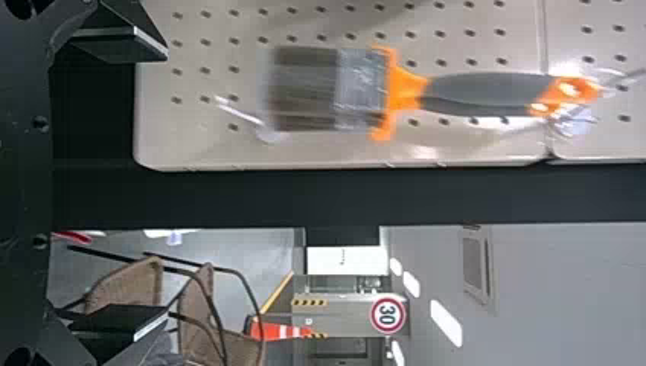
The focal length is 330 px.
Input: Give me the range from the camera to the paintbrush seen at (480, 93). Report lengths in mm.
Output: 225 millimetres
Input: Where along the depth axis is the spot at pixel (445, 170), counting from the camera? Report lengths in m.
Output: 0.341 metres
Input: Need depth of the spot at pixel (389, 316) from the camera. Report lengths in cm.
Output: 448.2 centimetres
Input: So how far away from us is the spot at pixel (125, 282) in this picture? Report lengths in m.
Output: 1.164 metres
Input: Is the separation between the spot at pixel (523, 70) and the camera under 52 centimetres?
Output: Yes
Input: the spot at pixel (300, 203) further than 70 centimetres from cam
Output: No
